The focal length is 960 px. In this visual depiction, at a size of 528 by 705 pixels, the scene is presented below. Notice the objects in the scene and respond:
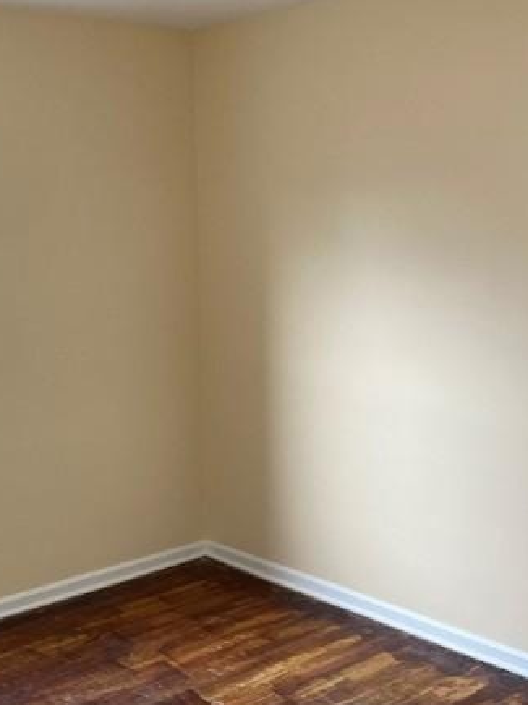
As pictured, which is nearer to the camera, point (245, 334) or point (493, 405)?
point (493, 405)

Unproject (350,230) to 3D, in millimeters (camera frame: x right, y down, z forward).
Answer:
(336, -473, 3872)

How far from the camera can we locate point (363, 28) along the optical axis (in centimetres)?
373

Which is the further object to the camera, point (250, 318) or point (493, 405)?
point (250, 318)

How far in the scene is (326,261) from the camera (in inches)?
156

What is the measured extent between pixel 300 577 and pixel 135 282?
1.52 metres

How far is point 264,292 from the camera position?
14.0 ft

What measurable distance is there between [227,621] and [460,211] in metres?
1.87

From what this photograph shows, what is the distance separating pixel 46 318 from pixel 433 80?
5.82ft

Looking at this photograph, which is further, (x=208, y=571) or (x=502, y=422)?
(x=208, y=571)

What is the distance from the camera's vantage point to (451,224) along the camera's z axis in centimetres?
353

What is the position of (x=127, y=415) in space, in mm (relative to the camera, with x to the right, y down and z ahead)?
(-627, 289, 4353)

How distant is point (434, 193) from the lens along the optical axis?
357 centimetres

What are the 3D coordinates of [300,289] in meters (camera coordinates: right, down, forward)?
(0.15, -0.26, 4.10)

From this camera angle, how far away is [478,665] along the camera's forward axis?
353 centimetres

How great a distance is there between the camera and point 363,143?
3.79m

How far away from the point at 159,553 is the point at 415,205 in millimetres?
2043

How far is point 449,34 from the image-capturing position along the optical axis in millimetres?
3469

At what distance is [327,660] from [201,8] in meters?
2.59

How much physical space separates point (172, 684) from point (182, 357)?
166 cm

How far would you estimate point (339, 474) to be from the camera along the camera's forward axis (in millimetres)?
4046
